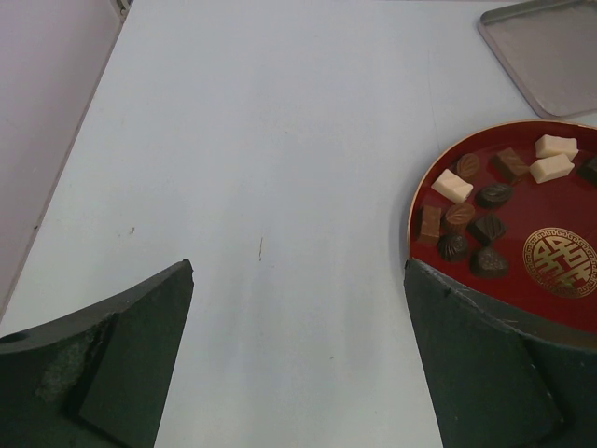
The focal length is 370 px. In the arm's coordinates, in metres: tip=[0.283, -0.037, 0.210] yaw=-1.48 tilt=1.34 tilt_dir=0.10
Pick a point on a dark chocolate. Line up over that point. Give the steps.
Dark chocolate: pixel (488, 265)
Where the gripper would land: (311, 344)
Gap right in the image ≈ 0.164 m
Gap up in the image ≈ 0.064 m
Image right, in the arm's axes = (cos(yaw), sin(yaw)) = (cos(-1.48), sin(-1.48)) = (0.091, -0.996)
Image up, in the arm's axes = (-sin(yaw), cos(yaw)) = (0.996, 0.091)
Move = gap right · image right + gap up · image up = 0.164 · (0.091, -0.996) + 0.064 · (0.996, 0.091) = (0.079, -0.158) m
New position = tip + move = (0.283, -0.037) + (0.079, -0.158) = (0.362, -0.195) m
Length of the move = √(0.079² + (-0.158)²) = 0.177 m
Lined up before the move (within 0.02 m)? 0.177 ≥ 0.02, so no
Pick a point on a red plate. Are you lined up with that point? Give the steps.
Red plate: pixel (552, 214)
Where the gripper would land: (311, 344)
Gap right in the image ≈ 0.246 m
Gap up in the image ≈ 0.122 m
Image right, in the arm's axes = (cos(yaw), sin(yaw)) = (cos(-1.48), sin(-1.48)) = (0.091, -0.996)
Image up, in the arm's axes = (-sin(yaw), cos(yaw)) = (0.996, 0.091)
Move = gap right · image right + gap up · image up = 0.246 · (0.091, -0.996) + 0.122 · (0.996, 0.091) = (0.144, -0.234) m
New position = tip + move = (0.283, -0.037) + (0.144, -0.234) = (0.427, -0.271) m
Length of the move = √(0.144² + (-0.234)²) = 0.275 m
Lined up (within 0.02 m)? 0.275 ≥ 0.02, so no
